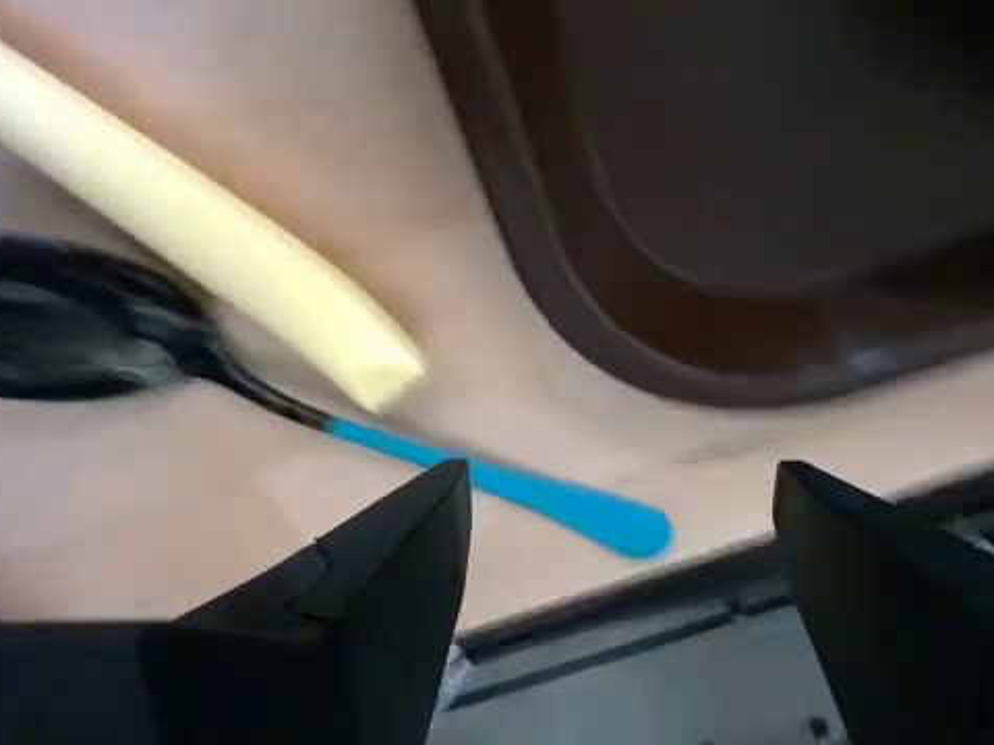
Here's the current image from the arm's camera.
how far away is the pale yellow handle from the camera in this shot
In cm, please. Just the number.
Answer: 12.7
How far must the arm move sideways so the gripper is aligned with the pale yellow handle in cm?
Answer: left 8.6
